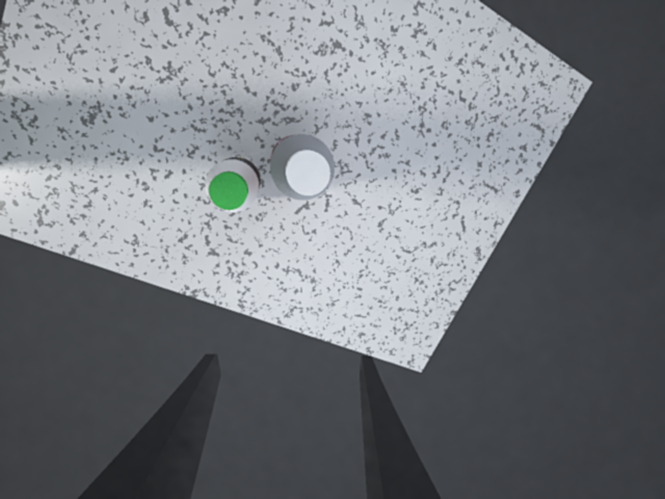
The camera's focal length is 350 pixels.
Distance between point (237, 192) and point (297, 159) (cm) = 7.2
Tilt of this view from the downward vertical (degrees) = 20
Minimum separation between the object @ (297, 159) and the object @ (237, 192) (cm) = 1.4
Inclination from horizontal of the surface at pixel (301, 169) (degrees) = 0
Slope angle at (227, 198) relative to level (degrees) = 0
